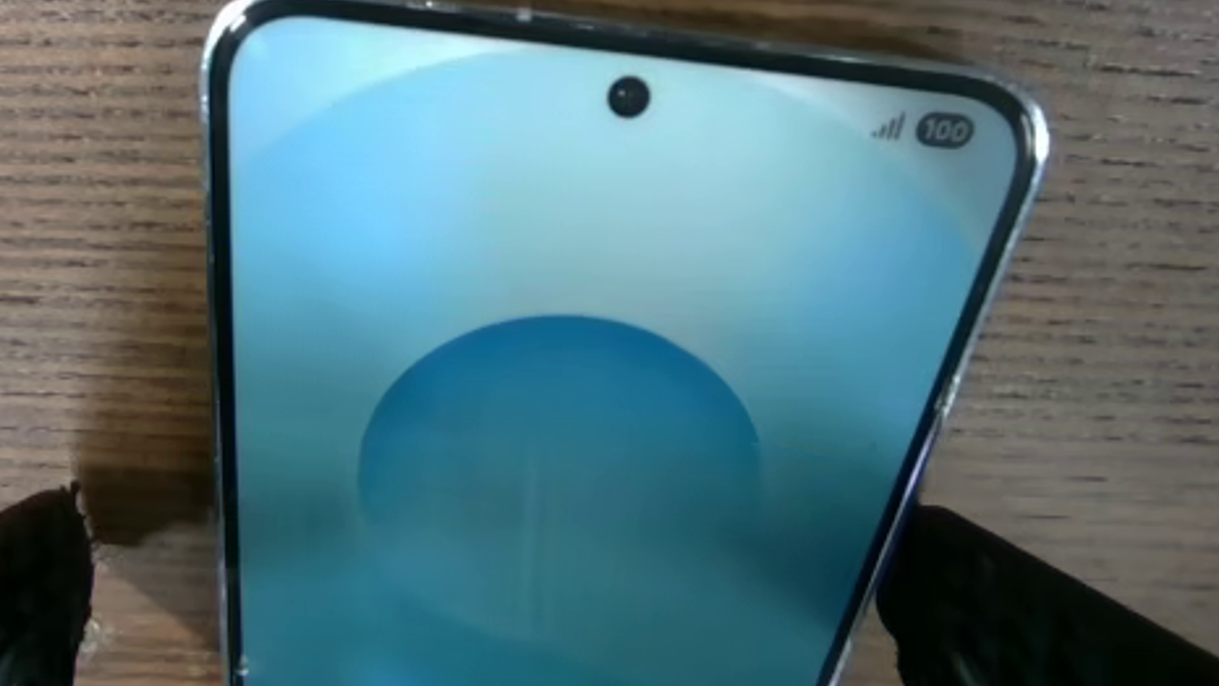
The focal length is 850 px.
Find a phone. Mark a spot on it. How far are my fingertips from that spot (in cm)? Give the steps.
Where the fingertips would meet: pixel (492, 546), depth ≈ 9.5 cm
Phone: pixel (608, 247), depth ≈ 7.7 cm
Ahead = object depth - fingertip depth = 7.7 - 9.5 = -1.8 cm
Right of the fingertips ≈ 1.1 cm
Down from the fingertips ≈ -3.4 cm
Distance = sqrt(ahead^2 + right^2 + down^2) = sqrt((-1.8)^2 + 1.1^2 + (-3.4)^2) = 4.0 cm
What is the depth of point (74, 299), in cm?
9.0
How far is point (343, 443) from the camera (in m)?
0.086
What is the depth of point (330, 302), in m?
0.080
